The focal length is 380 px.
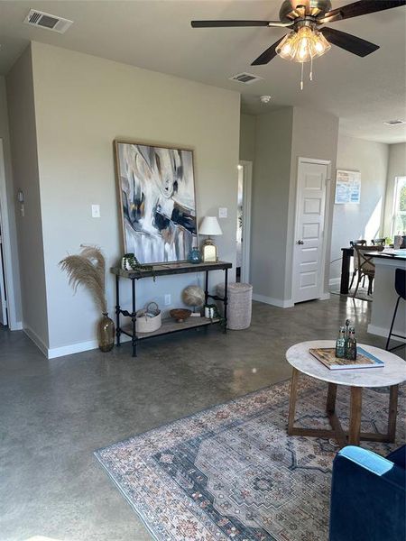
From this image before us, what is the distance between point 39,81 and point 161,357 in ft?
8.76

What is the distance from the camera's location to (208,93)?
4.32m

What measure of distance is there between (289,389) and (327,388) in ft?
0.99

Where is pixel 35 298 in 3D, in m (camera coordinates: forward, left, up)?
(3.92, 1.71, -0.29)

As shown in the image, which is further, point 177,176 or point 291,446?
point 177,176

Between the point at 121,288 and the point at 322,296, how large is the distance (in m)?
3.43

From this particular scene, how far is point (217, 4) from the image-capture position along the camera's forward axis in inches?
102

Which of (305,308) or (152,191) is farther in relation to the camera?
(305,308)

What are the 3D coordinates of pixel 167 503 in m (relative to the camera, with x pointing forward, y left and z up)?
(1.84, 0.17, -1.11)

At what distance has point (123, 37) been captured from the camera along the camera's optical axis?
122 inches

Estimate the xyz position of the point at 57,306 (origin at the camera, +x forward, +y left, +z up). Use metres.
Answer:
(3.61, 1.37, -0.34)

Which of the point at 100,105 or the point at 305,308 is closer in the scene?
the point at 100,105

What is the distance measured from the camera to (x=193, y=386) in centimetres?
307

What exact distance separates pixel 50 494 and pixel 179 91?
148 inches

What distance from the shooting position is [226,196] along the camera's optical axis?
4672 mm

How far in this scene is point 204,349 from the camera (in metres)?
3.89

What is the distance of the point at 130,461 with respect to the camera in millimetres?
2139

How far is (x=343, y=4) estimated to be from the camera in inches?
103

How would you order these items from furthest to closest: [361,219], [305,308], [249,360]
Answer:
1. [361,219]
2. [305,308]
3. [249,360]

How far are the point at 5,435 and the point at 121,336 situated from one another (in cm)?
171

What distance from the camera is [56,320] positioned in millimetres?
3619

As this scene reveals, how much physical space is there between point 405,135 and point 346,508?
760cm

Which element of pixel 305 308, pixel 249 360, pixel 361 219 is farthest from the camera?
pixel 361 219
